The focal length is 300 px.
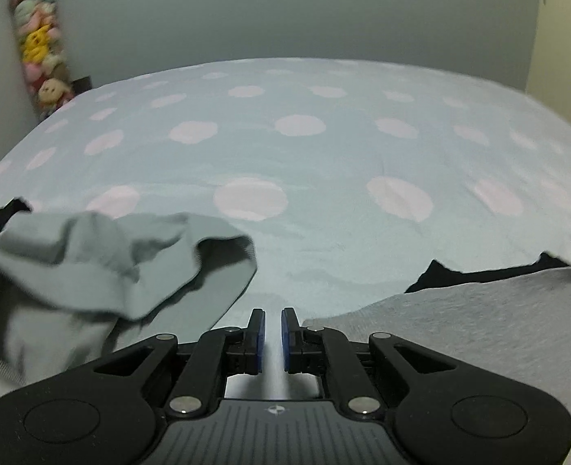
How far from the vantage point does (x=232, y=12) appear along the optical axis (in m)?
1.19

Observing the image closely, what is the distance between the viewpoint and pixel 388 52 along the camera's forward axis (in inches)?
54.15

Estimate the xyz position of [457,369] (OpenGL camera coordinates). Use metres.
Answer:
(0.047, -0.036, -0.067)

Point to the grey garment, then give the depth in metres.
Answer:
(457, 330), 0.172 metres

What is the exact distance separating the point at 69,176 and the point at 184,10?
1.31 m

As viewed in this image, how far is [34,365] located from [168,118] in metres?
0.41

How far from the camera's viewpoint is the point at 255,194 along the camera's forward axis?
0.933 ft

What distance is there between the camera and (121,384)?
0.06 metres

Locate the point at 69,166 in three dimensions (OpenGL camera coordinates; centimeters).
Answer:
(-30.5, 9.7, -34.8)

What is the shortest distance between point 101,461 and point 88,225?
0.19 m

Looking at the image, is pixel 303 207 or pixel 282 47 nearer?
pixel 303 207

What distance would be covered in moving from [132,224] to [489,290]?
0.28m

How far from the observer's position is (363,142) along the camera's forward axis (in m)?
0.37

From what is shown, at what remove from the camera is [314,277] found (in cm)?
21.6

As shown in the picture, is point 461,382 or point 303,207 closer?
point 461,382

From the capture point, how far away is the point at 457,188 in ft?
1.00

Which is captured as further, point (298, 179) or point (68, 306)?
point (298, 179)

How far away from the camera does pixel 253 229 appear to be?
25.0 cm

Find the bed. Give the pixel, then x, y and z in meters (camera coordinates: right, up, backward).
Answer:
(314, 224), at (0.024, 0.007, -0.256)
